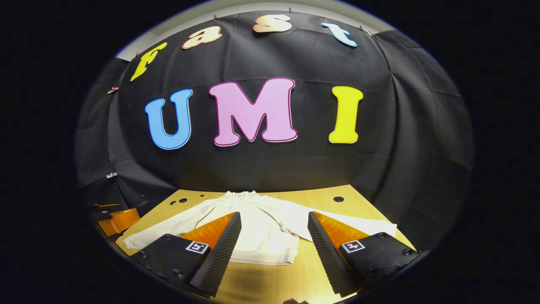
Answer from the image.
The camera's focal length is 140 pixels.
Between pixel <167, 175> and pixel <370, 76>, the one lying at greater depth is pixel <167, 175>.
From the lens, pixel <314, 63> is about 45.6 cm away.
Pixel <326, 104> has a depth from the camera of 52.2 cm.
From the viewpoint of this photo, pixel <194, 169> is 63.5 cm away.
From the lens, pixel <272, 147> is about 58.6 cm away.
In camera coordinates, pixel <184, 169> has a depth of 62.7 cm.
In the real scene, pixel <326, 104> and pixel <194, 169> are separated by 74.4 cm, point to point.
